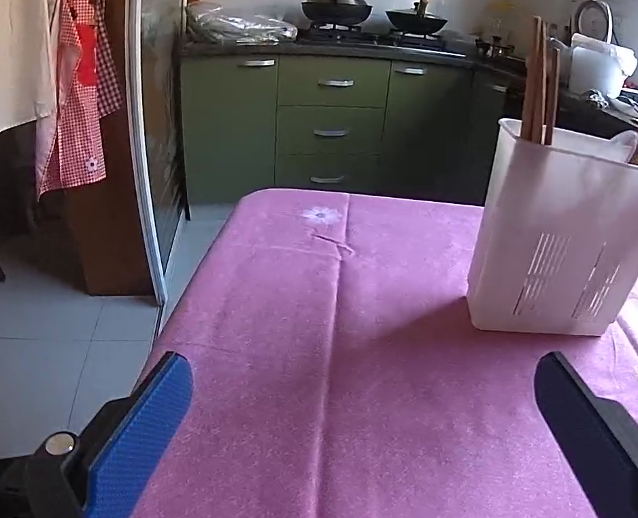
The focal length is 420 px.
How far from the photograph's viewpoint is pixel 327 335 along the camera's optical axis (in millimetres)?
311

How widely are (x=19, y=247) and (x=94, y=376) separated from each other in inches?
39.17

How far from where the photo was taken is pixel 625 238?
246mm

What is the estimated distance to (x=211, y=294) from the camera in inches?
13.52

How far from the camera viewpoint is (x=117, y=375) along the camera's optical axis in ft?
3.668

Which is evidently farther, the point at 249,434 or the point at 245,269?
the point at 245,269

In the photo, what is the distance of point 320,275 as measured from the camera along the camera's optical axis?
372 millimetres

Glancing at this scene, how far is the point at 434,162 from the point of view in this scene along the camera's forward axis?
1.911 metres

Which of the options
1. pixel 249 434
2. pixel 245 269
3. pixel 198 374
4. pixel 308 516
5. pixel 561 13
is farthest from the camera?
pixel 561 13

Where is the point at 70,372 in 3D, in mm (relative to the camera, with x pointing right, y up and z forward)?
(-777, -353, 1100)

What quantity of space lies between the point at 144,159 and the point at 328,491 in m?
1.133

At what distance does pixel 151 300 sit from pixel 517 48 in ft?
7.082

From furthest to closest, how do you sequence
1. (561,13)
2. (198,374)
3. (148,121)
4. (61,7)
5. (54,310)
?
(561,13) → (54,310) → (148,121) → (61,7) → (198,374)

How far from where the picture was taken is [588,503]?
0.592 feet

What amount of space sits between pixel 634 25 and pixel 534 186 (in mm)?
1798

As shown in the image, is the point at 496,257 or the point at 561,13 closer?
the point at 496,257

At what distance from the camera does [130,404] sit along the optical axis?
87mm

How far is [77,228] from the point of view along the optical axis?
123.7 cm

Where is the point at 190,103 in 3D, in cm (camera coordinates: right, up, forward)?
(-54.4, 63.4, 159.7)

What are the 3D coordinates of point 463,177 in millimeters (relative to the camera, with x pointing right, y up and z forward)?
(682, 385, 1878)

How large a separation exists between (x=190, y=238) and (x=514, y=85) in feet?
4.838

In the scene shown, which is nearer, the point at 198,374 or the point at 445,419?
the point at 445,419

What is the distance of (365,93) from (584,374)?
5.303 feet
